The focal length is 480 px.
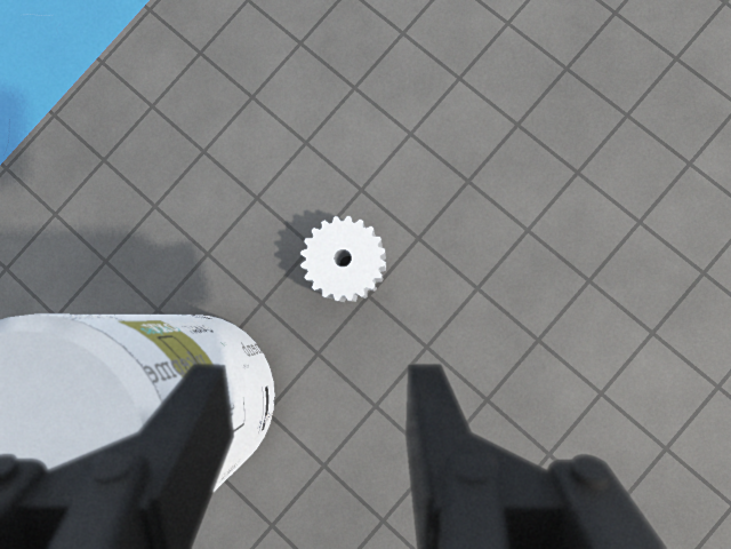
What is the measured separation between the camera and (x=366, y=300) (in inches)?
8.86

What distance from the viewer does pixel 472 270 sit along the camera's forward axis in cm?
22.3

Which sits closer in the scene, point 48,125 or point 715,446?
point 715,446

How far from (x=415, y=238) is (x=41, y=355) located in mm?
153

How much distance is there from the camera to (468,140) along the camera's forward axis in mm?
229

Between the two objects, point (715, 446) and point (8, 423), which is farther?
point (715, 446)

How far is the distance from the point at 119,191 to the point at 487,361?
19.3 centimetres

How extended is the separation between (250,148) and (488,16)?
13.1 centimetres

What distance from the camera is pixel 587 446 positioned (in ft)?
0.702

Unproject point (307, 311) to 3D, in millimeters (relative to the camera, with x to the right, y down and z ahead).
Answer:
(-27, 17, 226)

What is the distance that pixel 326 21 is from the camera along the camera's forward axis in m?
0.238

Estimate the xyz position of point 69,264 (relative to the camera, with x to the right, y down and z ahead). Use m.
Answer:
(-0.144, -0.005, 0.235)

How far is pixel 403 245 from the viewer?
22.6cm

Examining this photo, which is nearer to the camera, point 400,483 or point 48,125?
point 400,483

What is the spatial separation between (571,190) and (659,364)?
3.41 inches

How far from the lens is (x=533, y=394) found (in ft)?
0.712

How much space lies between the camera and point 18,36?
0.248 metres
